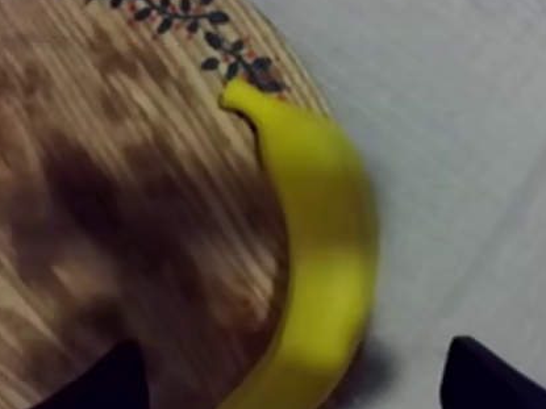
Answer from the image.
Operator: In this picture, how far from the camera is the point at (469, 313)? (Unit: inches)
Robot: Somewhere near 9.7 inches.
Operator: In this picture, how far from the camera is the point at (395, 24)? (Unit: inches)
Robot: Somewhere near 9.2 inches.
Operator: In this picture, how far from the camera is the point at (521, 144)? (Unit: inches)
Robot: Somewhere near 9.4 inches.
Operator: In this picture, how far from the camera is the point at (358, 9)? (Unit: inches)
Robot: Somewhere near 9.2 inches.
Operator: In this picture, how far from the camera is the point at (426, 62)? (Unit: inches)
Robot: Somewhere near 9.3 inches.
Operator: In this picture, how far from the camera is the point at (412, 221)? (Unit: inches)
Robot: Somewhere near 9.5 inches.
